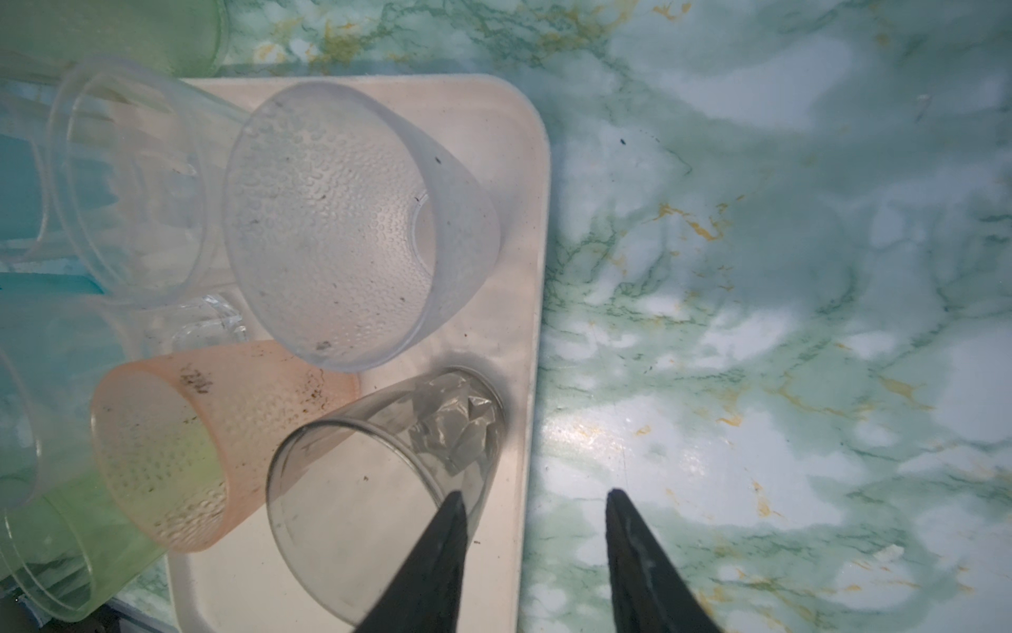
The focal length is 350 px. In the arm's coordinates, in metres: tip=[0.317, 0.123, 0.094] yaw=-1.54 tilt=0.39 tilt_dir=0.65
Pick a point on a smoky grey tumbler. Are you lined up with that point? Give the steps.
Smoky grey tumbler: pixel (372, 494)
Going straight down, the gripper lands at: (570, 389)
Error right in the image ≈ -0.086 m
Error up in the image ≈ -0.040 m
Image right, in the arm's axes = (cos(yaw), sin(yaw)) = (cos(-1.54), sin(-1.54)) = (0.031, -1.000)
Image up, in the arm's axes = (-sin(yaw), cos(yaw)) = (1.000, 0.031)
Move = error right × image right + error up × image up = -0.086 × (0.031, -1.000) + (-0.040) × (1.000, 0.031) = (-0.043, 0.085) m
Target = tip + move = (0.317, 0.123) + (-0.043, 0.085) = (0.274, 0.208) m
Length of the move = √((-0.043)² + 0.085²) = 0.095 m
Lined up (within 0.02 m)? 0.095 ≥ 0.02, so no
